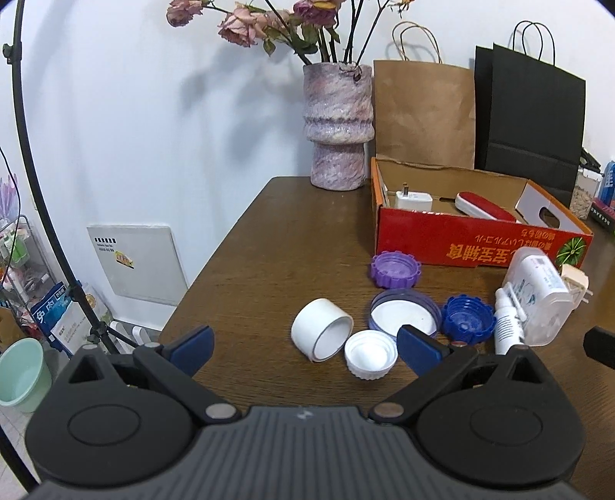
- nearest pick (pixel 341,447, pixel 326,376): Pixel 341,447.
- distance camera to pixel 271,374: 21.2 centimeters.
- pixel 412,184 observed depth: 48.9 centimeters.
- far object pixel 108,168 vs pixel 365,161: Pixel 108,168.
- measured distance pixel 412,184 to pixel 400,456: 50.9 centimeters.
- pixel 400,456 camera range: 4.3 centimeters.
